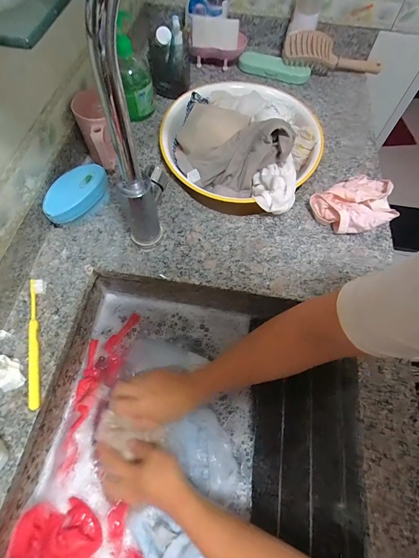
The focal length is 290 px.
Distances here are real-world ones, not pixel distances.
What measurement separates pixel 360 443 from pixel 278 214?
1.116ft

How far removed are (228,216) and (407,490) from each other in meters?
0.434

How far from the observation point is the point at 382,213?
493mm

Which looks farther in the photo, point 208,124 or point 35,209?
point 208,124

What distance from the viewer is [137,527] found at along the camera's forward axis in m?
0.376

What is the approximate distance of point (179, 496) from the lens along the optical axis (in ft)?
1.074

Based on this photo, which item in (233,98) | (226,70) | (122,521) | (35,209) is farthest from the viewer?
(226,70)

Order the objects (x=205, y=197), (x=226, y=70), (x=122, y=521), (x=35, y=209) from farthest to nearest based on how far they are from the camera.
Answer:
(x=226, y=70) → (x=205, y=197) → (x=35, y=209) → (x=122, y=521)

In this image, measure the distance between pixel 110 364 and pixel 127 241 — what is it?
20.6 centimetres

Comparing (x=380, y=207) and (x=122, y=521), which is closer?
(x=122, y=521)

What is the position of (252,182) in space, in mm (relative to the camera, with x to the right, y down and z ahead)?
(76, -173, 513)

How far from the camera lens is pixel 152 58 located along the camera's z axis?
1.832 ft

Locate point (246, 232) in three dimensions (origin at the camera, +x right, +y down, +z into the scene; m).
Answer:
(0.061, -0.077, 0.479)

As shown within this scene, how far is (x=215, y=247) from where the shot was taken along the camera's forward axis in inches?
18.31

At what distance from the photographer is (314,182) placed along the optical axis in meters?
0.534

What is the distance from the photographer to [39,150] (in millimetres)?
412

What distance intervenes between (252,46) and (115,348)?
30.31 inches

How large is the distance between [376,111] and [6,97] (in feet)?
3.012

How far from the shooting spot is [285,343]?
0.350 metres

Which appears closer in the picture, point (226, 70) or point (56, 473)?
point (56, 473)

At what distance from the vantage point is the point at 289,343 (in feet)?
1.143

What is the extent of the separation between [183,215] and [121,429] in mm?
348

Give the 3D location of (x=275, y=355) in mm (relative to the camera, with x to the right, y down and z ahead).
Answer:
(84, 97, 363)
